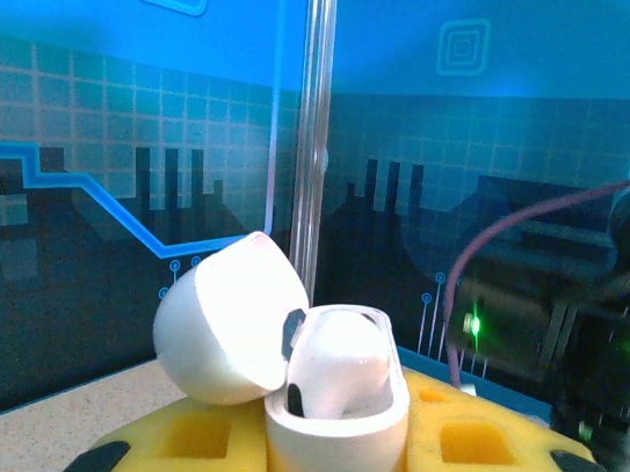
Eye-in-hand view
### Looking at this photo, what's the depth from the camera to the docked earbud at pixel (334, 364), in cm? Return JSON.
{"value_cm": 6.6}

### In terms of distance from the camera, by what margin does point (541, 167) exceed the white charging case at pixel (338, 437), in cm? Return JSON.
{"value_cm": 53.0}

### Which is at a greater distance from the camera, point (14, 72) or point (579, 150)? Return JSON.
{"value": "point (579, 150)"}

